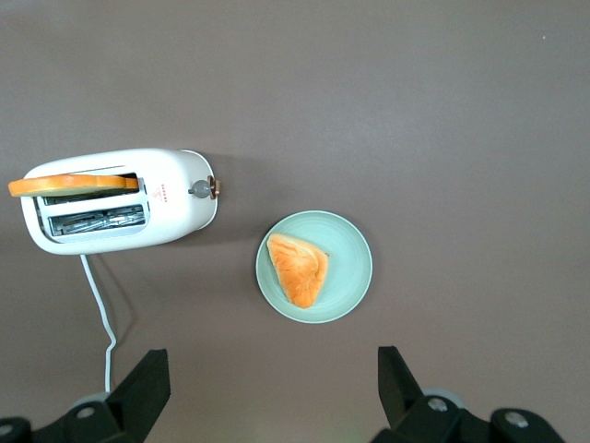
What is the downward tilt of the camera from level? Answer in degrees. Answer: 82
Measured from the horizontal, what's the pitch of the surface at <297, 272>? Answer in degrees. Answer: 9
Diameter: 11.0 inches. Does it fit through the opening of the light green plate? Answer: No
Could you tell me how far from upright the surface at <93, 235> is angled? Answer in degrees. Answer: 60
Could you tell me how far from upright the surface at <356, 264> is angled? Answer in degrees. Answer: 83
